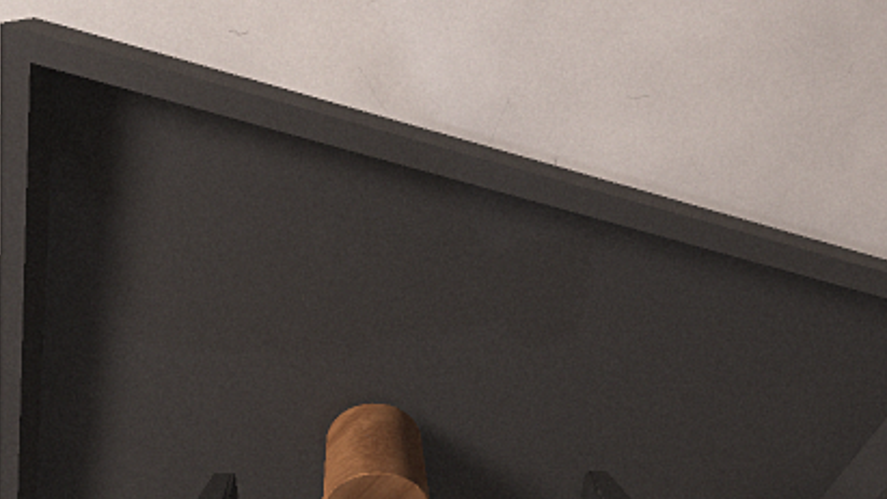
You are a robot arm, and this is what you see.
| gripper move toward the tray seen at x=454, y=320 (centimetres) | right: 1.7, then up: 1.6, then forward: 5.9 |
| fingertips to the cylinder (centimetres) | 3.1 |
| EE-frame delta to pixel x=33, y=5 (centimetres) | left: 9.6, then up: 10.5, then forward: 5.9 |
